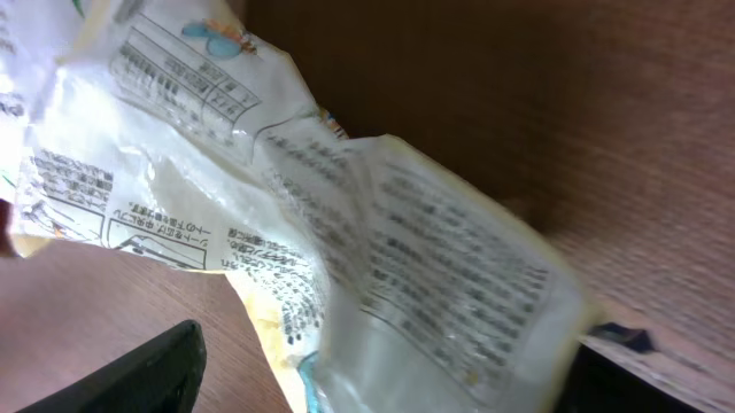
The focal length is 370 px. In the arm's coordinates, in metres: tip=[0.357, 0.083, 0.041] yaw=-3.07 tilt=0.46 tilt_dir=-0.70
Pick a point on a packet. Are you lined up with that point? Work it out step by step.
Packet: pixel (480, 294)
Where the gripper would land: (409, 281)
Offset right in the picture ≈ 0.027 m
Offset up in the picture ≈ 0.019 m (as if seen from straight overhead; perspective puts the point's pixel below the landing spot)
Picture right, in the arm's axes = (cos(yaw), sin(yaw)) = (cos(-3.07), sin(-3.07)) = (-0.997, -0.072)
Picture up, in the arm's axes = (-sin(yaw), cos(yaw)) = (0.072, -0.997)
Move = offset right * picture right + offset up * picture up = 0.027 * (-0.997, -0.072) + 0.019 * (0.072, -0.997) = (-0.026, -0.021) m
Target = tip + move = (0.357, 0.083) + (-0.026, -0.021) = (0.331, 0.062) m
Distance to move = sqrt((-0.026)^2 + (-0.021)^2) = 0.033 m
Lined up (within 0.02 m)? 0.033 >= 0.02, so no
